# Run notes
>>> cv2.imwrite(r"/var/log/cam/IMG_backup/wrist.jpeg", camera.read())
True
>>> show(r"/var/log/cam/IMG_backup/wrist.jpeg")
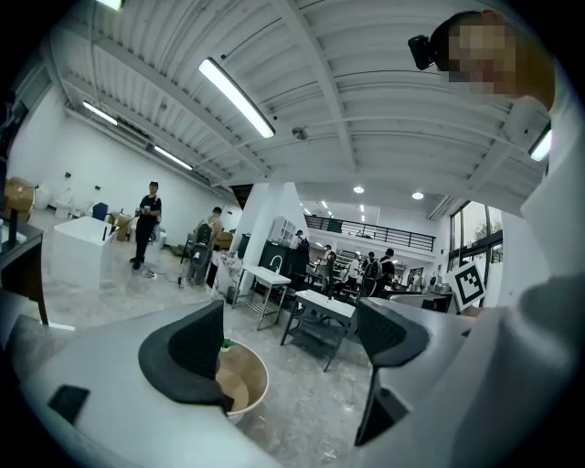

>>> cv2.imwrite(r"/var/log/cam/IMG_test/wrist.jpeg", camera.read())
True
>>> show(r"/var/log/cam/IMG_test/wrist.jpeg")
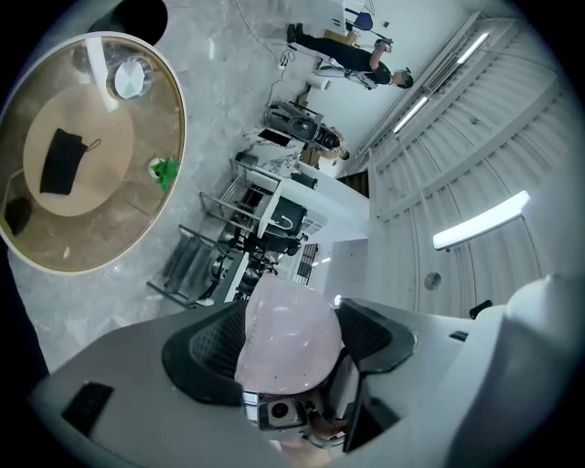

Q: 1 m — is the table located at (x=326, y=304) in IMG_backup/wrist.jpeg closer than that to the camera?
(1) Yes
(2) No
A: (2) No
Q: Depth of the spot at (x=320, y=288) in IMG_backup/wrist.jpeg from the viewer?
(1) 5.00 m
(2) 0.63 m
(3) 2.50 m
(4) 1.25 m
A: (3) 2.50 m
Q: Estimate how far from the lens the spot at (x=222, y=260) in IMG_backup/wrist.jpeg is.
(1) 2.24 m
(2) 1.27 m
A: (1) 2.24 m
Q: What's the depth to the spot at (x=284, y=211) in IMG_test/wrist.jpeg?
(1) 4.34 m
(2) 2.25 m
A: (2) 2.25 m
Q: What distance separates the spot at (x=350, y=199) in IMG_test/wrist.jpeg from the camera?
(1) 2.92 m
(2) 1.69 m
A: (1) 2.92 m
